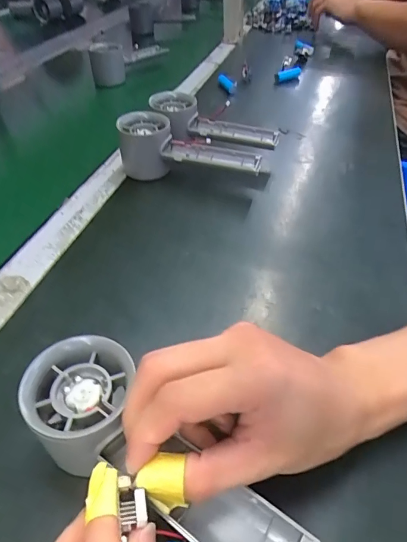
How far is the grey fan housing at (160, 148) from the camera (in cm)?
43.4
